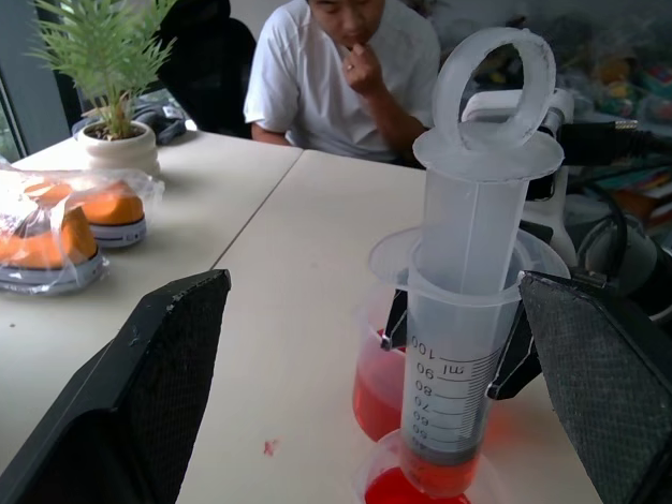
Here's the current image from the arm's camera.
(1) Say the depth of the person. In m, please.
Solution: 0.873 m.
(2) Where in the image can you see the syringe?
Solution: (473, 307)
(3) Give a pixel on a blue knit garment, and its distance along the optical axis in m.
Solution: Blue knit garment not found.
